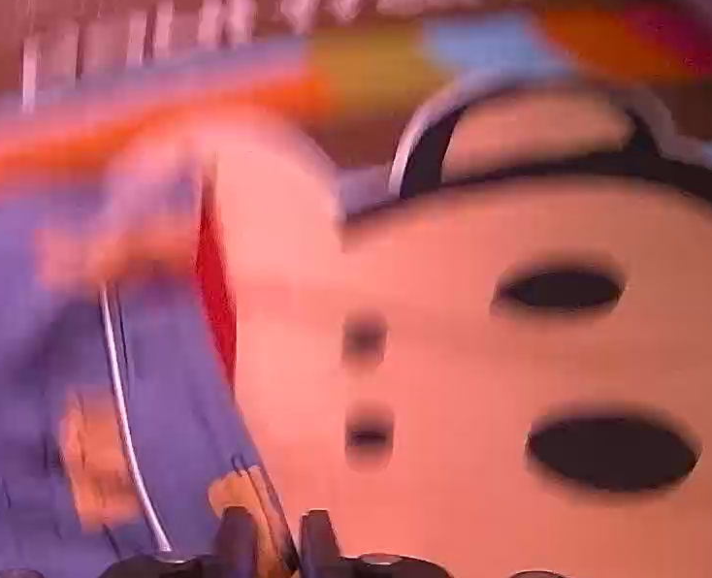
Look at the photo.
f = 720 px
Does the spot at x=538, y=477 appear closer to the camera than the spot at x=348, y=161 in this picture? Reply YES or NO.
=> YES
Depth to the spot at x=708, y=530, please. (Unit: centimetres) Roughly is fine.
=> roughly 16cm
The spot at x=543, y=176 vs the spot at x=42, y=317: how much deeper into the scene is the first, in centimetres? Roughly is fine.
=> roughly 4cm
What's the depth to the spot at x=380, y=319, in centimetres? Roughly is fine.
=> roughly 24cm
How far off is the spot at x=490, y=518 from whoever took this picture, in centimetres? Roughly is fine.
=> roughly 18cm
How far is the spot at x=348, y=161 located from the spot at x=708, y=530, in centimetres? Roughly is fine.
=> roughly 21cm
